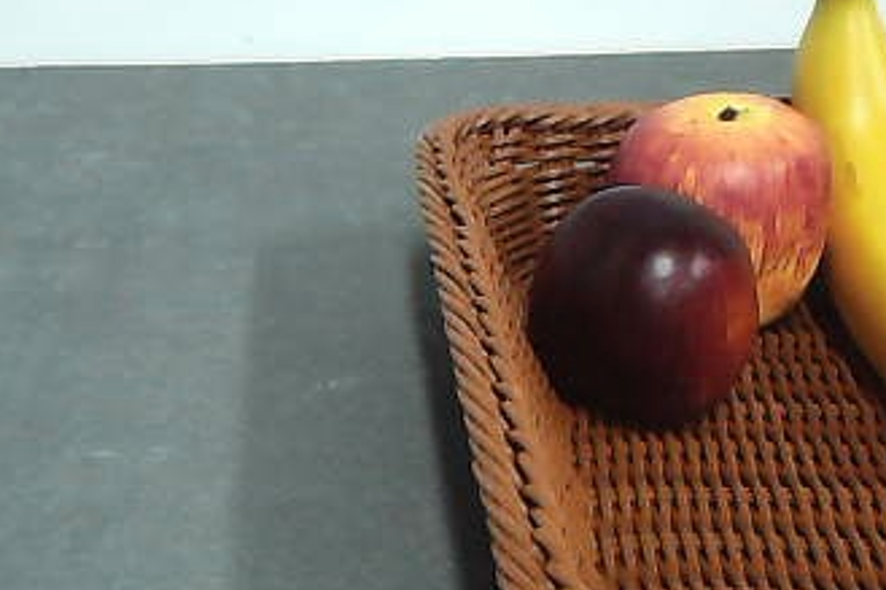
(1) Suppose someone pokes the red apple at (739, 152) so it slides left in the picture; does it go toward the centre or away from the centre of the frame?
Options: away from the centre | toward the centre
Solution: toward the centre
(2) Which side of centre, right or left, is the only one the red apple is present in?
Options: right | left
Solution: right
(3) Reading the image from its top edge downward, does the dark red-purple fruit at (642, 305) come before the red apple?
Options: yes | no
Solution: no
